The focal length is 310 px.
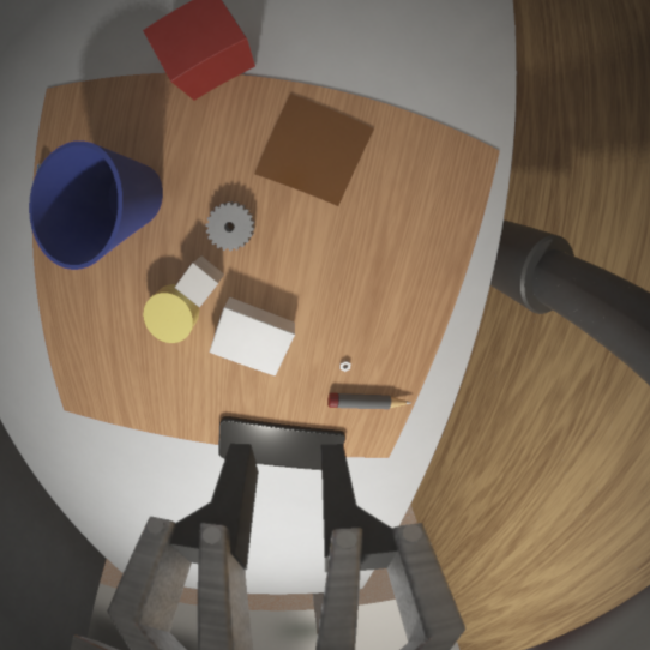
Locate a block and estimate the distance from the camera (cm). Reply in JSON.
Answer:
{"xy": [199, 281], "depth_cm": 22.9}

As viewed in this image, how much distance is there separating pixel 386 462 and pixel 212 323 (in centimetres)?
28.7

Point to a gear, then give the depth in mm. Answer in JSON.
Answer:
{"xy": [224, 232], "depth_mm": 227}

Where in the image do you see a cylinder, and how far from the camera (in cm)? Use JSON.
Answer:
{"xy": [170, 314], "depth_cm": 24.1}

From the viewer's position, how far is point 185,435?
1.079ft

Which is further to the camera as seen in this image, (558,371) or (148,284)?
(558,371)

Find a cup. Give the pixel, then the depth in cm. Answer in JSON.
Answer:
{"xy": [90, 203], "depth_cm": 18.6}

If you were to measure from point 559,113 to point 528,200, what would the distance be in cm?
18.7

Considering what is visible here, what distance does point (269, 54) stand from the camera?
0.592ft

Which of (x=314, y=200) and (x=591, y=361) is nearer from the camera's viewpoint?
(x=314, y=200)

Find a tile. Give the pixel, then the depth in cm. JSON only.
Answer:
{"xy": [313, 150], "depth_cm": 21.8}

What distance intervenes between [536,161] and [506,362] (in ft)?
1.322

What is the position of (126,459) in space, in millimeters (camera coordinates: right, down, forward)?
(-278, 187, 345)

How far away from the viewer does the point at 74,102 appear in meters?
0.164

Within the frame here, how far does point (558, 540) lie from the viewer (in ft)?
1.068

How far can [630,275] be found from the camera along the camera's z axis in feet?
0.883

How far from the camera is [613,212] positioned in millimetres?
285

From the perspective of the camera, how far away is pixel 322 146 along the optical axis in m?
0.217

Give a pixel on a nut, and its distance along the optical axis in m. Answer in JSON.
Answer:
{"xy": [343, 362], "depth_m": 0.300}

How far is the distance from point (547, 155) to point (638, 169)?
20.1 cm

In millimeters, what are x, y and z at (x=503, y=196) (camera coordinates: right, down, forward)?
(172, -126, 249)

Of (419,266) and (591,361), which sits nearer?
(419,266)

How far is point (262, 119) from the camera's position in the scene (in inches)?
8.03
